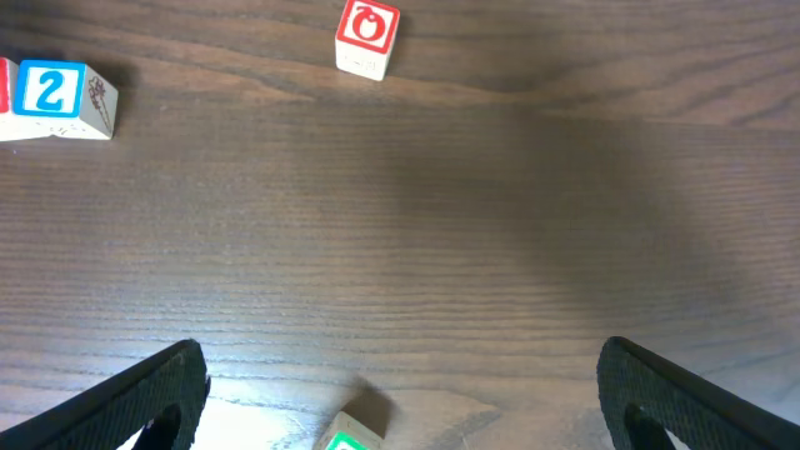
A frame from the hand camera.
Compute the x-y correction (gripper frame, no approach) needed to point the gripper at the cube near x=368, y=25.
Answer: Left: 1.7 cm, up: 7.8 cm
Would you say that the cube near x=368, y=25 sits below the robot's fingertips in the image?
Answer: No
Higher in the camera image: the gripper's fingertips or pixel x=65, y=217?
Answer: Pixel x=65, y=217
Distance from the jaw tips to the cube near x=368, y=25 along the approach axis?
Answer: 17.4 cm
